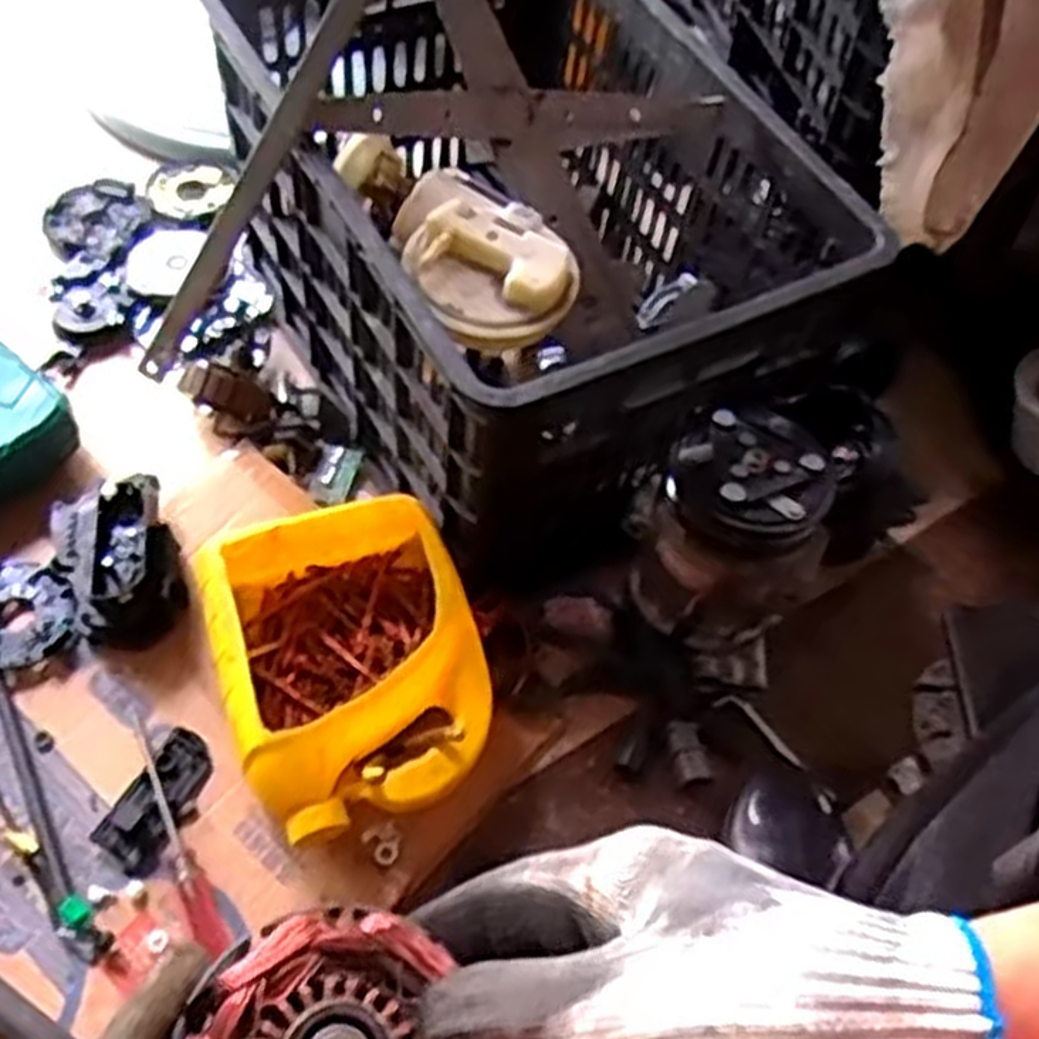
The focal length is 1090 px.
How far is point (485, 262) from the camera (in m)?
0.741
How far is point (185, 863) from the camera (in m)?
0.744
